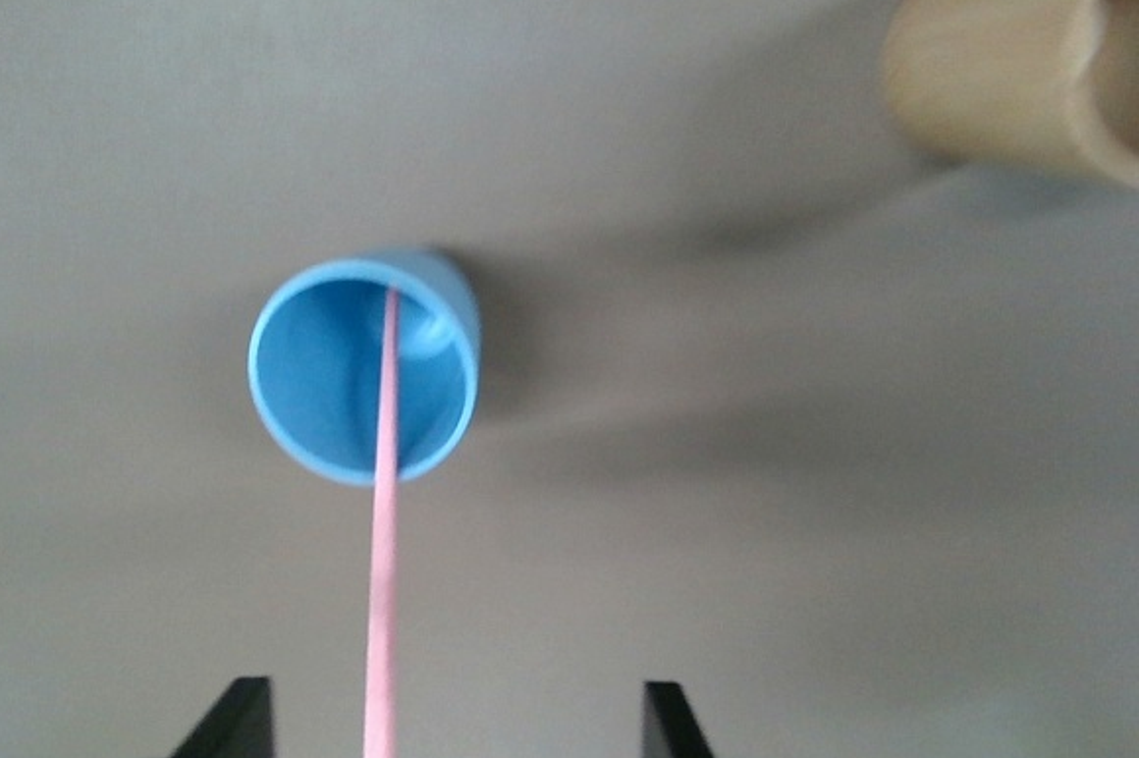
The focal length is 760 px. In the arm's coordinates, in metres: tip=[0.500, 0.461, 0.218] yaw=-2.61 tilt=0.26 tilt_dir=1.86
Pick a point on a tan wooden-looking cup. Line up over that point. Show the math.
Tan wooden-looking cup: at (1022, 59)
Spot straight below the gripper: (516, 394)
Error right in the picture ≈ 0.149 m
Error up in the picture ≈ 0.135 m
Picture right, in the arm's axes = (cos(yaw), sin(yaw)) = (cos(-2.61), sin(-2.61)) = (-0.862, -0.507)
Picture up, in the arm's axes = (-sin(yaw), cos(yaw)) = (0.507, -0.862)
Move = error right × picture right + error up × picture up = 0.149 × (-0.862, -0.507) + 0.135 × (0.507, -0.862) = (-0.060, -0.192) m
Goal = tip + move = (0.500, 0.461) + (-0.060, -0.192) = (0.440, 0.269) m
Distance to move = √((-0.060)² + (-0.192)²) = 0.201 m
Lined up before moving (within 0.02 m)? 0.201 ≥ 0.02, so no
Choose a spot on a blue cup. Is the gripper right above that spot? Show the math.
Blue cup: at (319, 381)
Spot straight below the gripper: (516, 394)
Error right in the picture ≈ -0.073 m
Error up in the picture ≈ 0.027 m
Picture right, in the arm's axes = (cos(yaw), sin(yaw)) = (cos(-2.61), sin(-2.61)) = (-0.862, -0.507)
Picture up, in the arm's axes = (-sin(yaw), cos(yaw)) = (0.507, -0.862)
Move = error right × picture right + error up × picture up = -0.073 × (-0.862, -0.507) + 0.027 × (0.507, -0.862) = (0.077, 0.014) m
Goal = tip + move = (0.500, 0.461) + (0.077, 0.014) = (0.577, 0.475) m
Distance to move = √(0.077² + 0.014²) = 0.078 m
Lined up (within 0.02 m)? 0.078 ≥ 0.02, so no
